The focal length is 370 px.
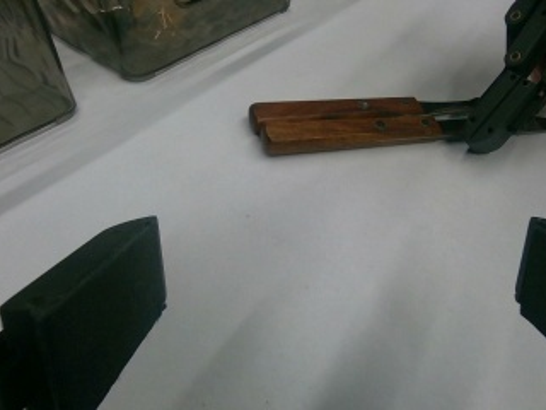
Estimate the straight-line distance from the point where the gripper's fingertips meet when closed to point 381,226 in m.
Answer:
0.060

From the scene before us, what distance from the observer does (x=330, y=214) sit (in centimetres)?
16.6

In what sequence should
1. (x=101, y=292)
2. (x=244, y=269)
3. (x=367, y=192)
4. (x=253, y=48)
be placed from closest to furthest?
(x=101, y=292) → (x=244, y=269) → (x=367, y=192) → (x=253, y=48)

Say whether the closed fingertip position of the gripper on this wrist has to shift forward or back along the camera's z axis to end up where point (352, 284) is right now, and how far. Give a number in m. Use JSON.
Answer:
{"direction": "forward", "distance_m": 0.033}

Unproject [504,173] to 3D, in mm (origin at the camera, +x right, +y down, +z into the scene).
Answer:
(128, -17, 194)

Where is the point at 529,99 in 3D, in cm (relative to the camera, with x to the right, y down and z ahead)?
(12.8, -5.2, 17.3)

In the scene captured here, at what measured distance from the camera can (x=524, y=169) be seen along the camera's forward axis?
0.647 feet

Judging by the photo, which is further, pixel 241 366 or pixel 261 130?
pixel 261 130

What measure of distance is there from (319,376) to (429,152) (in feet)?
0.443

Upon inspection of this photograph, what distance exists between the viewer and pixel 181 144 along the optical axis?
0.609 ft

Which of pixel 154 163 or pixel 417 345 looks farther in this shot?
pixel 154 163

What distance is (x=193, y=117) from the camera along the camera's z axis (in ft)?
0.652

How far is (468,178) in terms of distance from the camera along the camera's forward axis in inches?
7.42

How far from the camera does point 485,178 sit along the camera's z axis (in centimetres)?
19.0

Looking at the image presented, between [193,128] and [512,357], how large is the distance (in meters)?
0.173

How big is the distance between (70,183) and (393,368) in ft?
0.489

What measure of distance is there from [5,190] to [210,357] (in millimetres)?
111

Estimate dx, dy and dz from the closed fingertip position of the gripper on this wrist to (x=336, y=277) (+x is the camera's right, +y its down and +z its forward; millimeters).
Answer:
(6, 22, 34)

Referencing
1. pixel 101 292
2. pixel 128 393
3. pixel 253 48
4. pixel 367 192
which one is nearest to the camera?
pixel 101 292

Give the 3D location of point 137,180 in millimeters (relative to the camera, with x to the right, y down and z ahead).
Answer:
(-60, -11, 170)

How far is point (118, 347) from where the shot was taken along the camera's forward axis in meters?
0.074

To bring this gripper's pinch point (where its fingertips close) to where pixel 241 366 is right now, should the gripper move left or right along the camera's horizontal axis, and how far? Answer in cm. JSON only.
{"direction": "left", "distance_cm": 3.0}

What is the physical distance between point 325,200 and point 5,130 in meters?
0.141

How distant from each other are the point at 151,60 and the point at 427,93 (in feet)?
0.559

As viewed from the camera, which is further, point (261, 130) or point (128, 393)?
point (261, 130)

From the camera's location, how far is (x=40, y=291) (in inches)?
2.39

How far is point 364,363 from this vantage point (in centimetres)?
12.6
